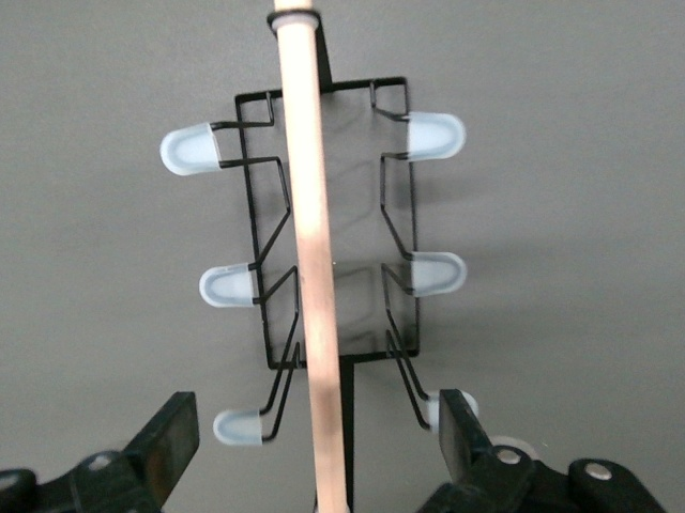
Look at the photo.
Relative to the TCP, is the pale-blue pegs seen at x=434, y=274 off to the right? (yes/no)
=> Yes.
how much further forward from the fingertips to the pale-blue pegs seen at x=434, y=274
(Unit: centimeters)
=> 3.5 cm.
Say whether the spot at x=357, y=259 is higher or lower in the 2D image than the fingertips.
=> Higher.
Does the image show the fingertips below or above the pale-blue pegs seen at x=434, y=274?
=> Below.
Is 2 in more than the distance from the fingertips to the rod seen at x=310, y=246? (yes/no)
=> No.
